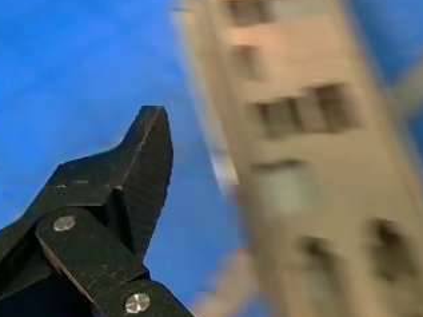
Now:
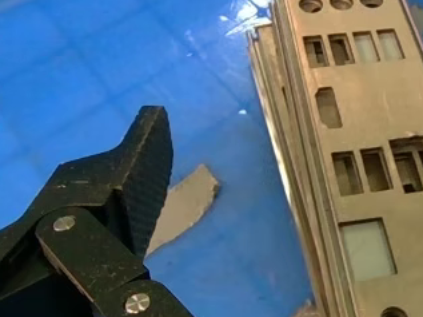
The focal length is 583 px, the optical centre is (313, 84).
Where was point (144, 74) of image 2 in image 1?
[75, 51]
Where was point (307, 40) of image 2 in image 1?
[224, 4]
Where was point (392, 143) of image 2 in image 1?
[314, 92]
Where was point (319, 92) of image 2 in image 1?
[238, 51]
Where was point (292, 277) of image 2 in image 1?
[225, 225]
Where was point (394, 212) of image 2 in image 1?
[311, 153]
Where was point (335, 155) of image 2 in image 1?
[256, 106]
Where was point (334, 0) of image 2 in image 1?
out of view
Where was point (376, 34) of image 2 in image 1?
out of view
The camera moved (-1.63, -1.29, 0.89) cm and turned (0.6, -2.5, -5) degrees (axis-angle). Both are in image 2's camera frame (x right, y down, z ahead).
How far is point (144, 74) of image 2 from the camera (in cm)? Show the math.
In image 1: (75, 51)
Lens distortion: small
With the camera's turn undone = (75, 51) rotated by (-0.6, 2.5, 5) degrees = (108, 38)
Parallax in x = 108 - 144 = -36 px
Pixels from centre = 108 - 313 = -205 px
Depth = (focal length × move right - pixels from centre × move ahead) / parallax = (583 × (-1.63) - (-205) × 0.89) / (-36) = (-950.29 - (-182.45)) / (-36) = -767.84 / (-36) = 21.3 cm
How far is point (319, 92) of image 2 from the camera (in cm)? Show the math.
In image 1: (238, 51)
Lens distortion: small
With the camera's turn undone = (238, 51) rotated by (-0.6, 2.5, 5) degrees = (267, 52)
Parallax in x = 267 - 319 = -52 px
Pixels from centre = 267 - 313 = -46 px
Depth = (focal length × move right - pixels from centre × move ahead) / parallax = (583 × (-1.63) - (-46) × 0.89) / (-52) = (-950.29 - (-40.94)) / (-52) = -909.35 / (-52) = 17.5 cm
